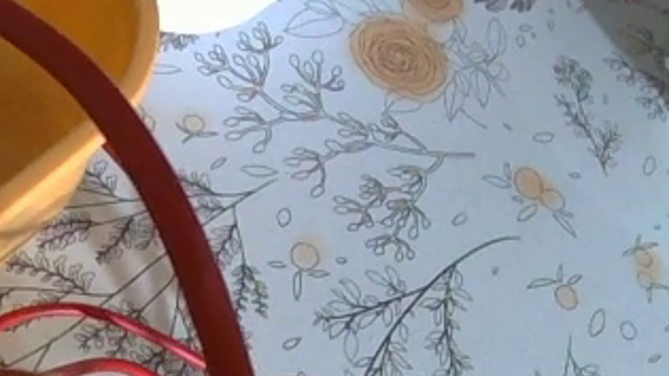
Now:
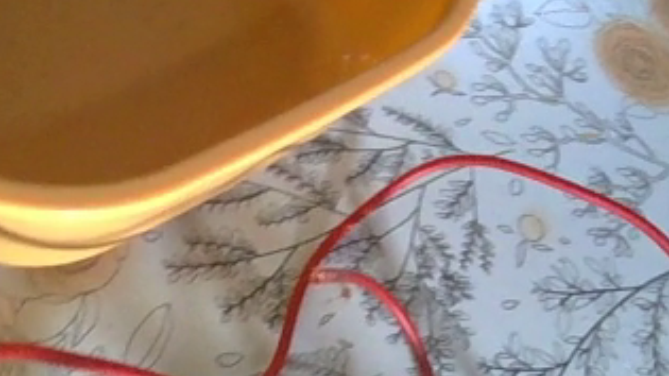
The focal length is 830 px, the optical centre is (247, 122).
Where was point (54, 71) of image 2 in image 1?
out of view
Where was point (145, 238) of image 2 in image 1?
out of view
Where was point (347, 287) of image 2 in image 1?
out of view
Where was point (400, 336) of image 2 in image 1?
out of view
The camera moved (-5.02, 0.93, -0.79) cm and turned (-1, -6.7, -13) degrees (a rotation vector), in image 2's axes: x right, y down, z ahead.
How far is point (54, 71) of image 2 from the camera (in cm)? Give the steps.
Same point in image 1: out of view, so can't triangulate
Estimated depth: about 22.4 cm
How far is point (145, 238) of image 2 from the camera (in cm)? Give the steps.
Same point in image 1: out of view, so can't triangulate
Estimated depth: about 21.3 cm
